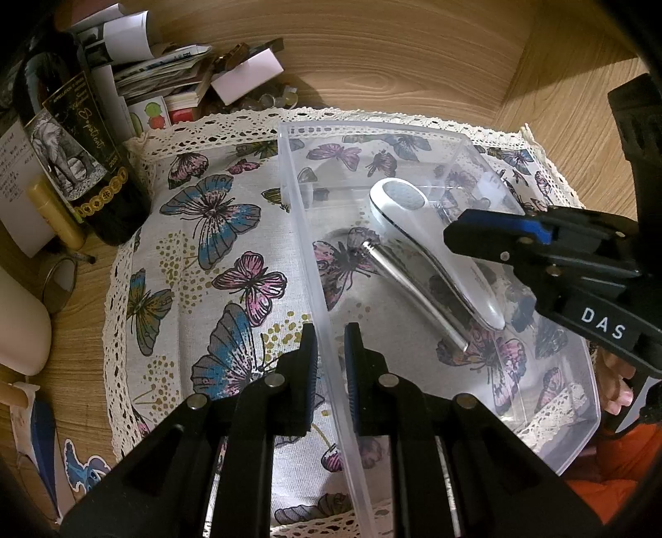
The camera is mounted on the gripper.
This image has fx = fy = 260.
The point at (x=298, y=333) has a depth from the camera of 15.5 centimetres.
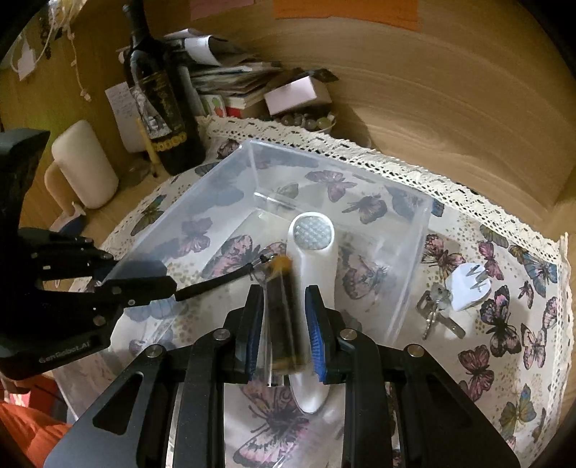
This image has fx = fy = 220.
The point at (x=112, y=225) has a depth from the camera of 26.0 centimetres.
